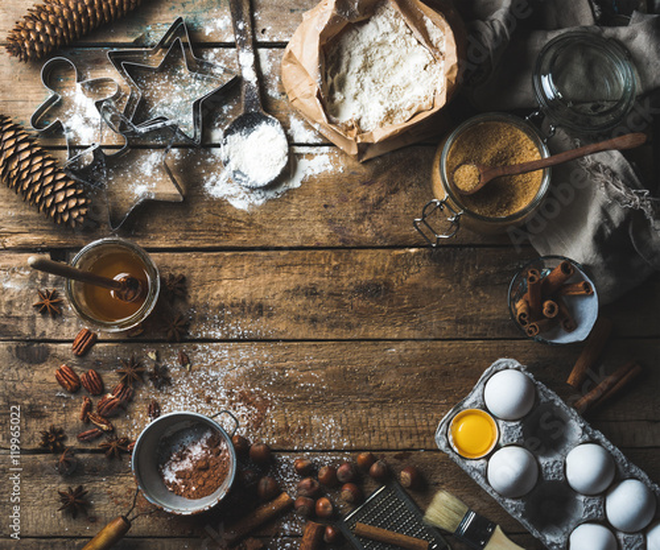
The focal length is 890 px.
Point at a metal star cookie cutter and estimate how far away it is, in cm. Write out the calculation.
Pixel: (159, 65)
Edges: (108, 54), (215, 95)
Size in pixels = √((215 - 108)² + (95 - 54)²) = 115 px
Physical size ≈ 10.8 cm
Depth = focal length × physical size / size in pixels = 890 × 10.8 / 115 = 83.6 cm
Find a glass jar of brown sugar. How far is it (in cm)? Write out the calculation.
Pixel: (496, 193)
Edges: (428, 240), (532, 125)
Size in pixels = √((532 - 428)² + (240 - 125)²) = 155 px
Physical size ≈ 13.9 cm
Depth = focal length × physical size / size in pixels = 890 × 13.9 / 155 = 79.8 cm
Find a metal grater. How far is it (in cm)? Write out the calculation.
Pixel: (390, 519)
Edges: (347, 515), (446, 542)
Size in pixels = √((446 - 347)² + (542 - 515)²) = 103 px
Physical size ≈ 9.4 cm
Depth = focal length × physical size / size in pixels = 890 × 9.4 / 103 = 81.2 cm
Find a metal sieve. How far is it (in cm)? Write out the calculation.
Pixel: (157, 451)
Edges: (159, 507), (197, 413)
Size in pixels = √((197 - 159)² + (507 - 413)²) = 101 px
Physical size ≈ 9.0 cm
Depth = focal length × physical size / size in pixels = 890 × 9.0 / 101 = 79.3 cm
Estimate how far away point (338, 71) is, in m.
0.819
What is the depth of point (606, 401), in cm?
82.3
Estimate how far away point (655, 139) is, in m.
0.833
